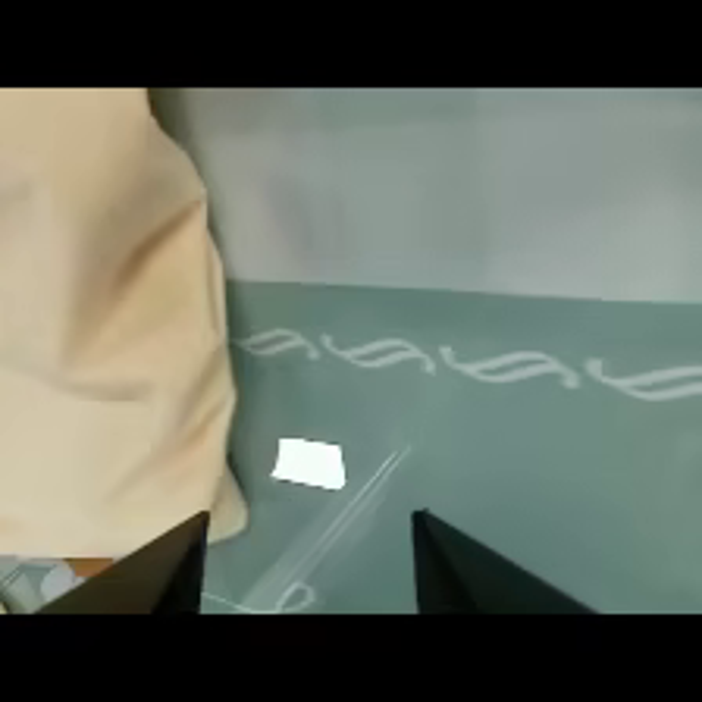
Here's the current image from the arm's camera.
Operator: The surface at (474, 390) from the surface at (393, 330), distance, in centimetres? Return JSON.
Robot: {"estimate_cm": 2.7}
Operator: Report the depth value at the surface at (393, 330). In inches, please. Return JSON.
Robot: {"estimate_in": 7.8}
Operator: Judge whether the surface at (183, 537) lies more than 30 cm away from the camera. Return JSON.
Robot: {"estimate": false}
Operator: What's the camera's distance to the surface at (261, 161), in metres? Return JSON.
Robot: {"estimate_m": 0.194}
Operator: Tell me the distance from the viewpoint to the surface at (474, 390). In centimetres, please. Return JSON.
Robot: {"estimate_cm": 19.2}
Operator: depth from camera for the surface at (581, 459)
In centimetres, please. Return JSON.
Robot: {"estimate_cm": 18.5}
